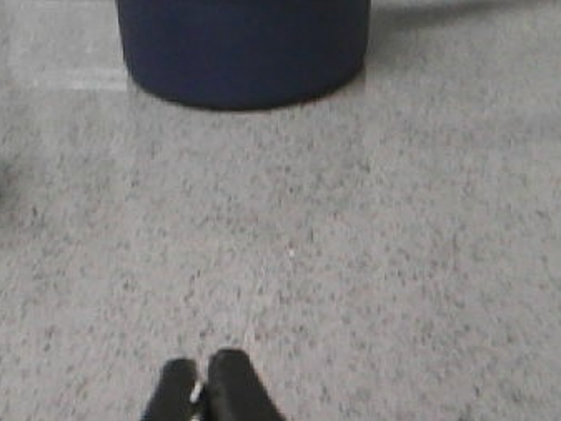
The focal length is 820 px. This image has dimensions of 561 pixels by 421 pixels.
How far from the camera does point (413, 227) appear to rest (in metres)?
0.387

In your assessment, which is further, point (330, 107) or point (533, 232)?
point (330, 107)

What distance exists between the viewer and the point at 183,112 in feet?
1.573

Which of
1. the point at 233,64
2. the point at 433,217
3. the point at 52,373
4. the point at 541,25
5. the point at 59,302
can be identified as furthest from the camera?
the point at 541,25

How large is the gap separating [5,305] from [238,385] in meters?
0.266

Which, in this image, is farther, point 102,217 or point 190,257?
point 102,217

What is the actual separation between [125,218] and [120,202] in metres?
0.015

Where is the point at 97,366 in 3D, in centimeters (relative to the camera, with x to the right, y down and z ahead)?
(-7.1, 6.1, 31.3)

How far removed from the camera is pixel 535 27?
0.568 meters

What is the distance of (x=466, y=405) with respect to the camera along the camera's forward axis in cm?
30.1

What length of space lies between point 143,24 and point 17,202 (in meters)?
0.133

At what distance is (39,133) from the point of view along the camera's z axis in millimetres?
462

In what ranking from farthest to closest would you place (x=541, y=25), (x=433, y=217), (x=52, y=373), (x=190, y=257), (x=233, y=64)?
(x=541, y=25)
(x=233, y=64)
(x=433, y=217)
(x=190, y=257)
(x=52, y=373)

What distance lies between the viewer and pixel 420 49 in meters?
0.545

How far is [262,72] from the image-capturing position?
0.464 m

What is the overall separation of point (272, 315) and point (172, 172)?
0.401 ft

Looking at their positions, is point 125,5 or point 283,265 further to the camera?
point 125,5

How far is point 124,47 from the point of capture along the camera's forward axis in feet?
1.664

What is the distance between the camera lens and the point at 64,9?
617 mm

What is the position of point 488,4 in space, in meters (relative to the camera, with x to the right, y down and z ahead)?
(0.148, -0.148, 0.606)

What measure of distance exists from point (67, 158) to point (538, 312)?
249mm

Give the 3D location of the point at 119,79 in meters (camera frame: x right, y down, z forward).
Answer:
(-0.104, -0.085, 0.518)

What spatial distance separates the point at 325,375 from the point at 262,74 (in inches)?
8.24
